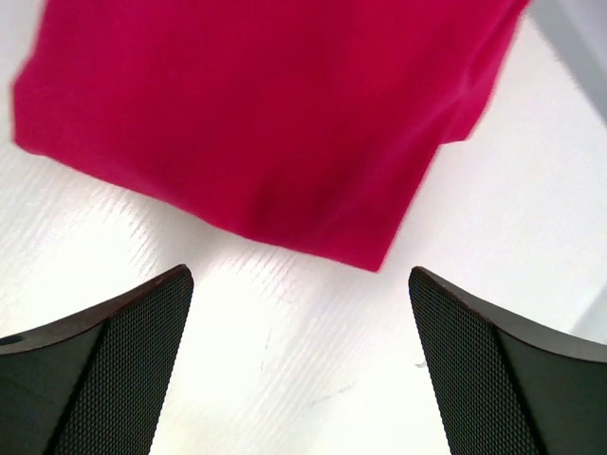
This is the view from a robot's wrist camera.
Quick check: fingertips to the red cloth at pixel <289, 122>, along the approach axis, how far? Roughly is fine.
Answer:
Along the tool axis, the red cloth at pixel <289, 122> sits beyond the tool tip by 5 centimeters.
